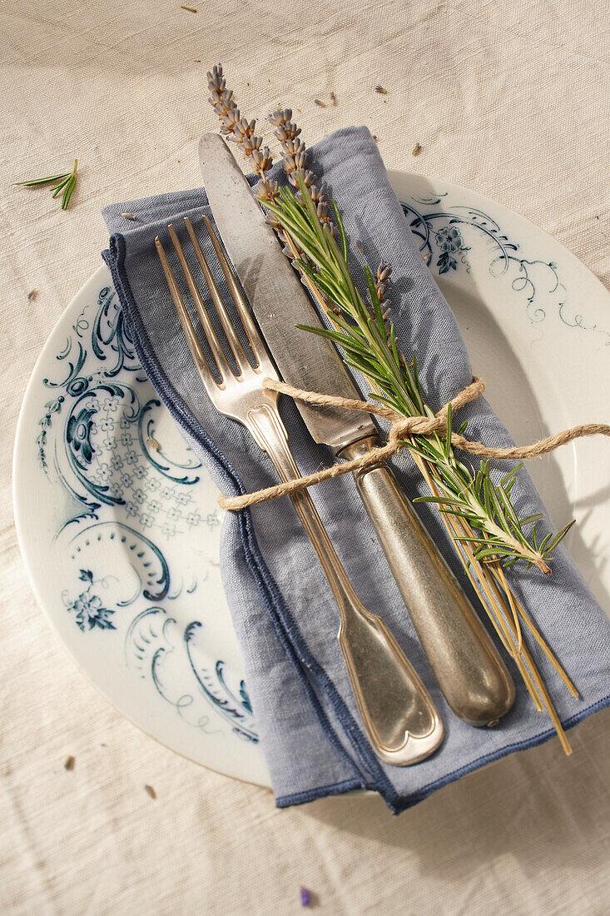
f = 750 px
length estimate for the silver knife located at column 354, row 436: 0.242 meters
